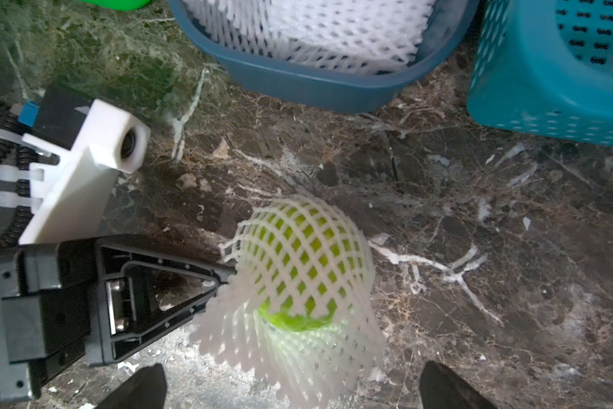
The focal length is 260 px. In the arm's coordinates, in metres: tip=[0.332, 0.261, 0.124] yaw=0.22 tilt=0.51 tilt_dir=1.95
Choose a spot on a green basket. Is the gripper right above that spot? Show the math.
Green basket: at (123, 3)
Spot straight below the gripper: (301, 306)
Error right in the image ≈ -0.132 m
Error up in the image ≈ 0.210 m
Image right, in the arm's axes = (cos(yaw), sin(yaw)) = (cos(0.22), sin(0.22)) = (0.976, 0.218)
Image up, in the arm's axes = (-sin(yaw), cos(yaw)) = (-0.218, 0.976)
Move = error right * image right + error up * image up = -0.132 * (0.976, 0.218) + 0.210 * (-0.218, 0.976) = (-0.175, 0.176) m
Goal = tip + move = (0.332, 0.261) + (-0.175, 0.176) = (0.157, 0.437) m
Distance to move = sqrt((-0.175)^2 + 0.176^2) = 0.248 m
Lined up (within 0.02 m)? 0.248 >= 0.02, so no
